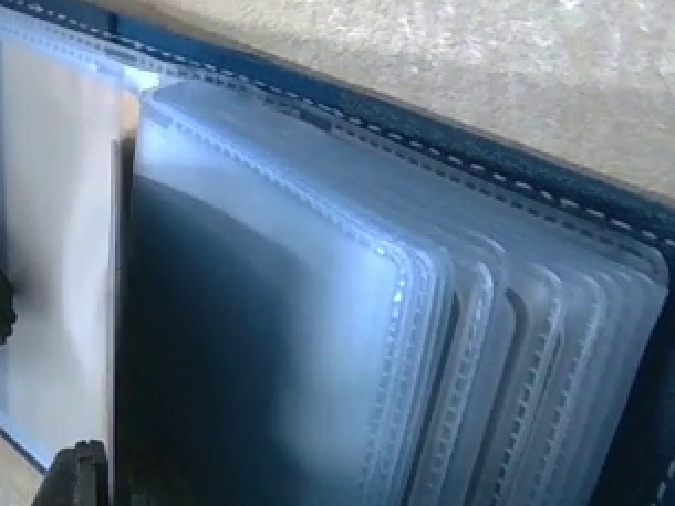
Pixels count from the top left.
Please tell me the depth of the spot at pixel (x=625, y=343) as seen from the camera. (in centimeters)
about 11 cm
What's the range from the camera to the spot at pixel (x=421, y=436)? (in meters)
about 0.11 m
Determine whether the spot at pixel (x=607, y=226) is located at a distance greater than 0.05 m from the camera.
yep
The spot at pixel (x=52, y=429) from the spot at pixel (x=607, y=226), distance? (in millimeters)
about 120 mm
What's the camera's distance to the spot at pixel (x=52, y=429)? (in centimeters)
about 19 cm
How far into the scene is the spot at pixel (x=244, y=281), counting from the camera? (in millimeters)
about 124 mm
